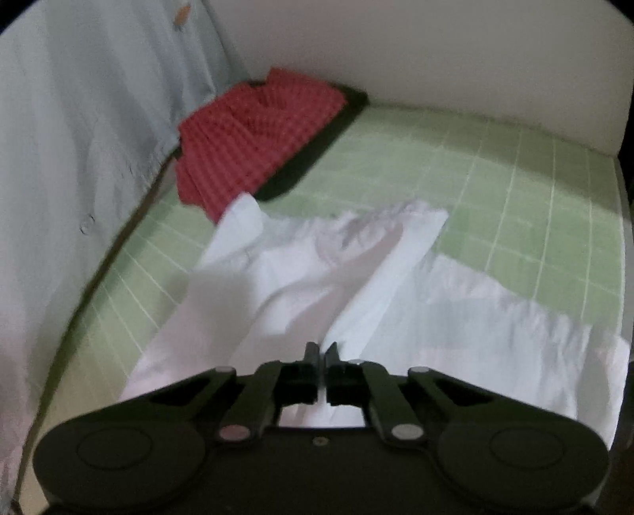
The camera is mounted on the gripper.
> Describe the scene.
A black two-fingered gripper reaches over a rumpled white cloth on a pale green surface with a white grid. Behind it, a red checked cloth lies with something dark beside it. Pale fabric hangs on the left, and a plain light wall stands at the back.
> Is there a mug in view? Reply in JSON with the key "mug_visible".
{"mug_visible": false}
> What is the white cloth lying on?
The green gridded surface
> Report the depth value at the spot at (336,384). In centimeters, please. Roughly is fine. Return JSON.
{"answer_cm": 9}
